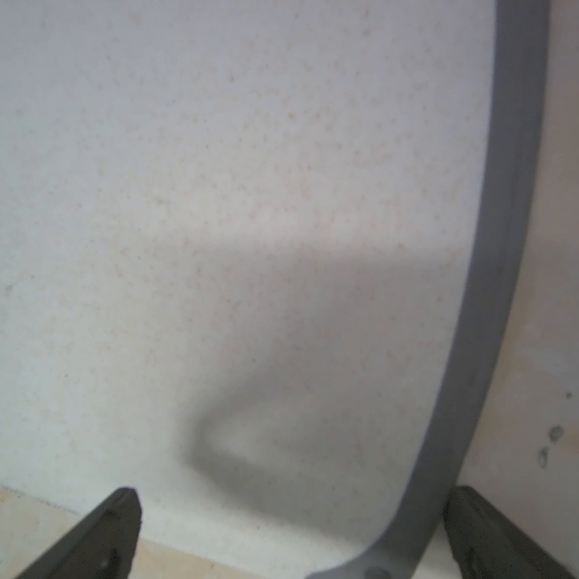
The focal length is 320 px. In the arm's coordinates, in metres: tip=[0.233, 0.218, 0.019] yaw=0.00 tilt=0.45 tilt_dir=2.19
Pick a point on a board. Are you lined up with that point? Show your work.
Board: pixel (186, 200)
Where the gripper would land: (298, 477)
Error right in the image ≈ -0.034 m
Error up in the image ≈ 0.077 m
Image right, in the arm's axes = (cos(yaw), sin(yaw)) = (cos(0.00), sin(0.00)) = (1.000, 0.000)
Image up, in the arm's axes = (-sin(yaw), cos(yaw)) = (0.000, 1.000)
Move = error right * image right + error up * image up = -0.034 * (1.000, 0.000) + 0.077 * (0.000, 1.000) = (-0.034, 0.077) m
New position = tip + move = (0.233, 0.218) + (-0.034, 0.077) = (0.199, 0.295) m
Distance to move = sqrt((-0.034)^2 + 0.077^2) = 0.084 m
Lined up (within 0.02 m)? 0.084 >= 0.02, so no
